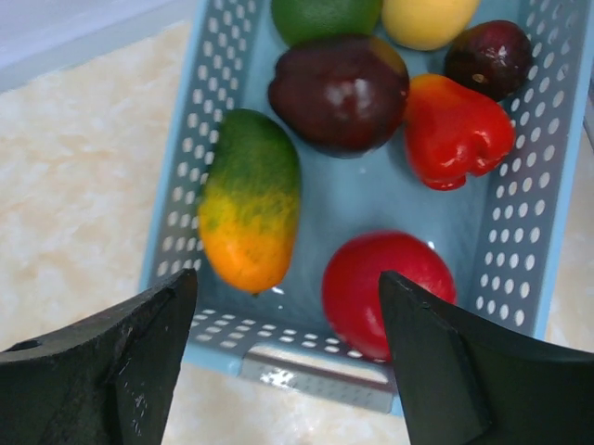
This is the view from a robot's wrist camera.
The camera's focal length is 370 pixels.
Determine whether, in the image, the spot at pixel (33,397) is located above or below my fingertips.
below
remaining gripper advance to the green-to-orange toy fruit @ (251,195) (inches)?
2.9
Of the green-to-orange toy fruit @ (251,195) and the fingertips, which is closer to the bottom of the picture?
the fingertips
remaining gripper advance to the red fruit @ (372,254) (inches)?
1.5
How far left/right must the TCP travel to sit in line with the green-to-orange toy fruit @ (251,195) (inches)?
left 0.9
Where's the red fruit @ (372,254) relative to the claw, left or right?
right
